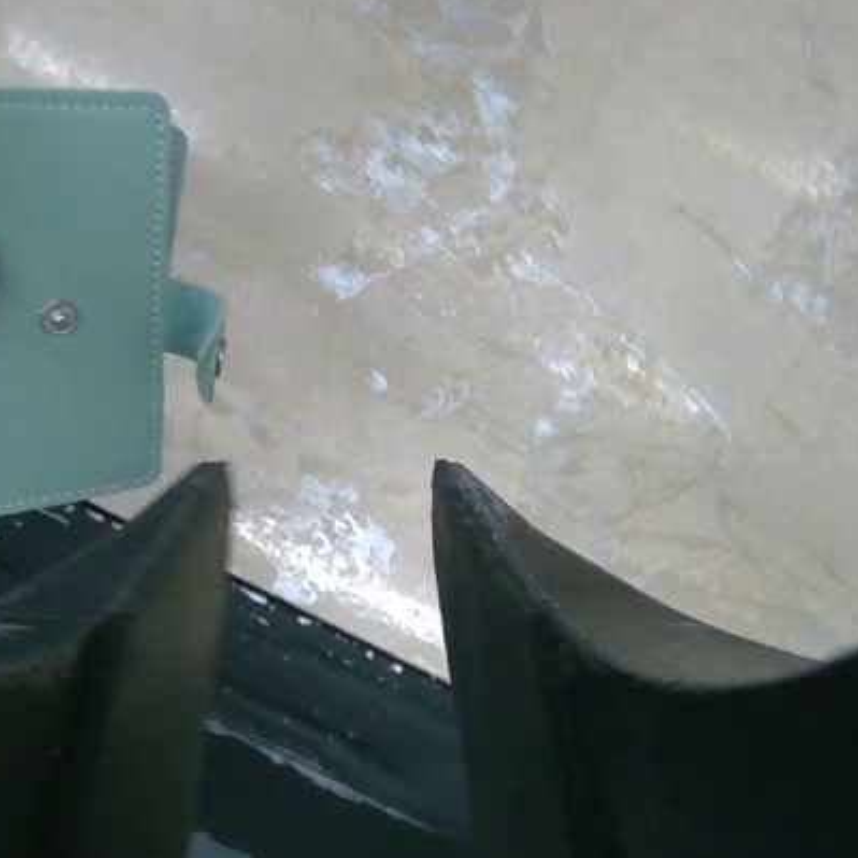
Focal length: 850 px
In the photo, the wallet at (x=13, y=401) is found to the left of the gripper.
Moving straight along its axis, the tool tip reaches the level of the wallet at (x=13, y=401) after 0.044 m.
